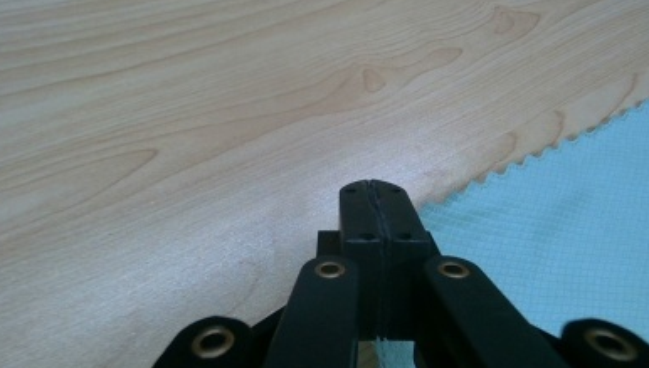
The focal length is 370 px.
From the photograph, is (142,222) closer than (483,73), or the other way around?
(142,222)

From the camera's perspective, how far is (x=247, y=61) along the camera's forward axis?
0.18 meters

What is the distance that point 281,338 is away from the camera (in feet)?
0.18

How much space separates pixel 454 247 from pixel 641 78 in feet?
0.56

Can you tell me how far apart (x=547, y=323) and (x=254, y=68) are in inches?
6.35

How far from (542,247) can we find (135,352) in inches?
6.02

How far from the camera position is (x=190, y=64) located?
176mm

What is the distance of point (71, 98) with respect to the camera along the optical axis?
16.1 centimetres

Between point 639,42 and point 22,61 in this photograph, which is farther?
point 639,42

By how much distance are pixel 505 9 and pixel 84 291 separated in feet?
0.85

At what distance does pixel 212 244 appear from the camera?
0.14 metres

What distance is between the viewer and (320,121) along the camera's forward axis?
0.549ft

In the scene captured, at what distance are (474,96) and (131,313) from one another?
0.18 meters

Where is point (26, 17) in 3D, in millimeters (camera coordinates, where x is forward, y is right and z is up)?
(180, -143, 80)

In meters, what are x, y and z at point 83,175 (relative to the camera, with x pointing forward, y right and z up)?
(0.144, -0.094, 0.003)

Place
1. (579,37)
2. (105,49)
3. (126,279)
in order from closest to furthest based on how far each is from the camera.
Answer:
(126,279)
(105,49)
(579,37)

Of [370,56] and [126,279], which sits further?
[370,56]

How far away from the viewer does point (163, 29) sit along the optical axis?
0.18 meters

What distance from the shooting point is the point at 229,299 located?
0.13 metres

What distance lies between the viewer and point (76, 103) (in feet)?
0.52

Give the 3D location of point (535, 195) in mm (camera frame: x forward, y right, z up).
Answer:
(159, 93, -5)

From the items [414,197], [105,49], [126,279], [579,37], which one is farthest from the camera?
[579,37]

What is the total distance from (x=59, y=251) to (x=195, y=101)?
0.260 feet
